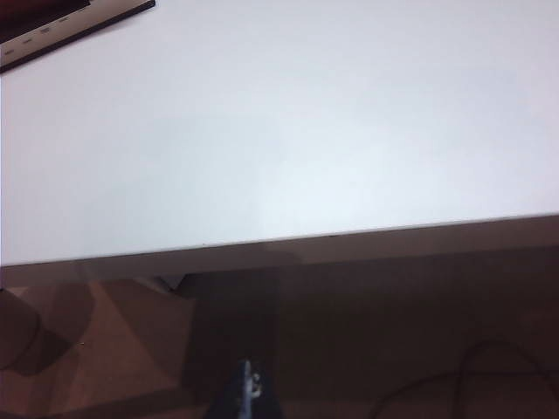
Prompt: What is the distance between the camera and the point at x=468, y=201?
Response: 17.0 cm

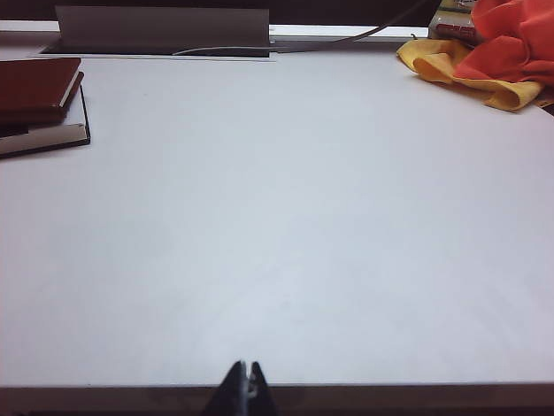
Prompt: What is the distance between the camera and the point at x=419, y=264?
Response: 28.9 cm

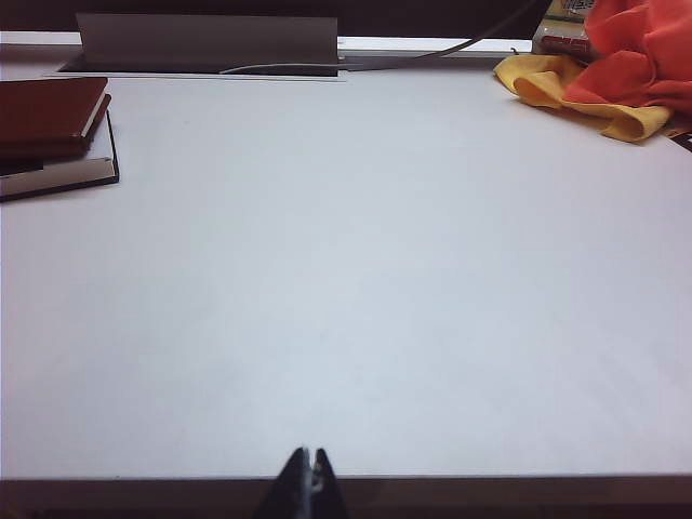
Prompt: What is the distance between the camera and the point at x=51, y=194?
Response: 39.8 cm

